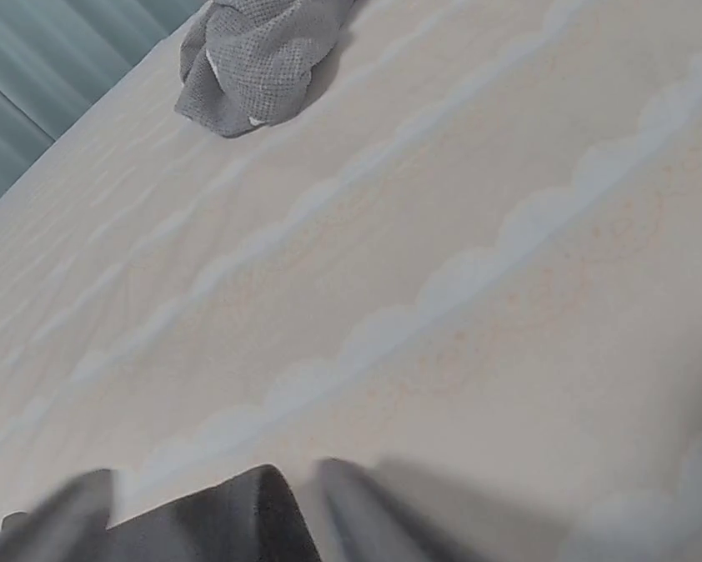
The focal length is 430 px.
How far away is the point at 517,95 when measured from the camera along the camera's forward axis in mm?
161

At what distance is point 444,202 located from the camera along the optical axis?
14.9cm

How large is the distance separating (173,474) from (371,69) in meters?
0.22

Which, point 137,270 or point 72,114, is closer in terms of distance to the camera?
point 137,270

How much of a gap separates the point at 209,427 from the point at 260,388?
0.02 m

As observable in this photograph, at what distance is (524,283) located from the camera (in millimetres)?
119

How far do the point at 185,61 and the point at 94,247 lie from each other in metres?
0.21

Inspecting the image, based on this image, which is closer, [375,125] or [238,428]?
[238,428]

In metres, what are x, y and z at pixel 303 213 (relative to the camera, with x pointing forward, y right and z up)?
(0.186, -0.020, 0.029)

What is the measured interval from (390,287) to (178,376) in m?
0.09

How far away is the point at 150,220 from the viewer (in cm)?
26.5

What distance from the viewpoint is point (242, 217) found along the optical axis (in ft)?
0.68

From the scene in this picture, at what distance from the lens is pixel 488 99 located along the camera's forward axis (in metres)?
0.17

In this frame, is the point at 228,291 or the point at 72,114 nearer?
the point at 228,291

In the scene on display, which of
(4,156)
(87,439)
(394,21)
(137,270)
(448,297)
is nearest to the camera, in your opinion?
(448,297)

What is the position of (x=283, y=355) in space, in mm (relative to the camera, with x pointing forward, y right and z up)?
(144, -22, -25)

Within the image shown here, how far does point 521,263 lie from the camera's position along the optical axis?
0.12 metres

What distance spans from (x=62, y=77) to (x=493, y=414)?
1.62m

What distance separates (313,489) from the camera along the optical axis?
9.2 centimetres

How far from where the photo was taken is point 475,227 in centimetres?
13.8

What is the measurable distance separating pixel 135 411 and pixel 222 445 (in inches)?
2.14

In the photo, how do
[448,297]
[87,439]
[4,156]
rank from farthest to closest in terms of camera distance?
1. [4,156]
2. [87,439]
3. [448,297]

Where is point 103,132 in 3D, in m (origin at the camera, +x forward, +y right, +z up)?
(0.598, -0.392, 0.245)
